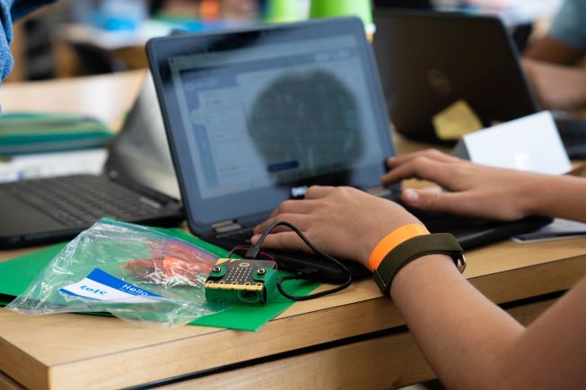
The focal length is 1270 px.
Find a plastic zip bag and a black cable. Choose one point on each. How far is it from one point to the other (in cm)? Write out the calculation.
Plastic zip bag: at (126, 275), depth ≈ 105.4 cm
Black cable: at (299, 273), depth ≈ 107.3 cm
Gap across the image ≈ 14.4 cm
Depth gap = 107.3 - 105.4 = 1.9 cm
Total distance = √(gap across the image² + depth gap²) = √(14.4² + 1.9²) = 14.5 cm
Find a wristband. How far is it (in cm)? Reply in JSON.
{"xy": [415, 253], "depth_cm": 103.7}
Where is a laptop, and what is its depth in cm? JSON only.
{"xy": [279, 125], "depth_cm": 125.0}
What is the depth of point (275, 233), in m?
1.121
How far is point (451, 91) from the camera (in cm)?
156.7
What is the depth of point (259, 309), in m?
1.018
